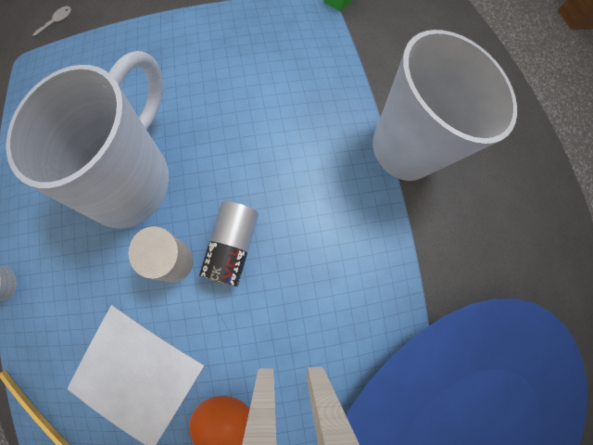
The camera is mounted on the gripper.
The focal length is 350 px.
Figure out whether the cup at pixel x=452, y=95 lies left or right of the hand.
Right, as far as I can tell.
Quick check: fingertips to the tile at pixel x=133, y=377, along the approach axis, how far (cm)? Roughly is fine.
That'd be 7 cm.
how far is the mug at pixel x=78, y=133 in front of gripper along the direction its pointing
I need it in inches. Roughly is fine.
Something like 4 in.
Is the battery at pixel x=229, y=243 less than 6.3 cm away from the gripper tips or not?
No.
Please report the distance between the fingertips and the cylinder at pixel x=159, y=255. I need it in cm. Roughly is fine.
The gap is 10 cm.
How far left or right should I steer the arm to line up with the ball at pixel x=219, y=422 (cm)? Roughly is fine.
Close to 4 cm to the left.
